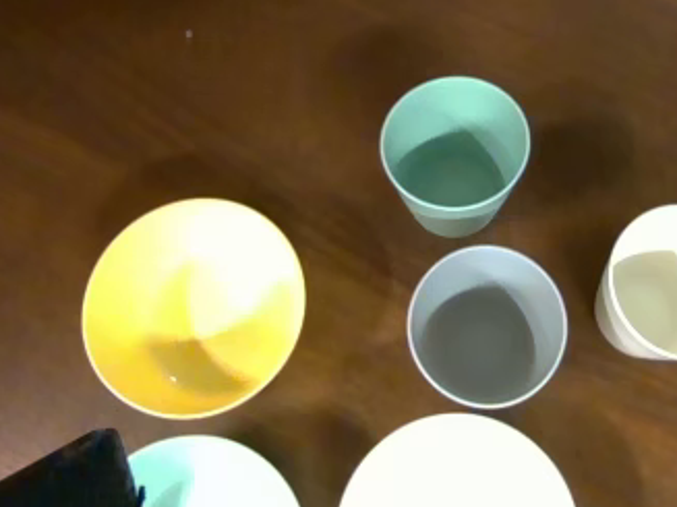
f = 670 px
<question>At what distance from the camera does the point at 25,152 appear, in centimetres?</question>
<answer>48.2 centimetres</answer>
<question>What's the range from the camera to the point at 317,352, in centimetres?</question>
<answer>41.0 centimetres</answer>
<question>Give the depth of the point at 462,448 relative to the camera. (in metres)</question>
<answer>0.356 metres</answer>
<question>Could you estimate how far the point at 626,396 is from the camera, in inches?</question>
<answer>14.6 inches</answer>
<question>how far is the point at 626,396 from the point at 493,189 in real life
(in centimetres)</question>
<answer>14.7 centimetres</answer>
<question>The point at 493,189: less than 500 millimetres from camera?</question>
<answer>yes</answer>
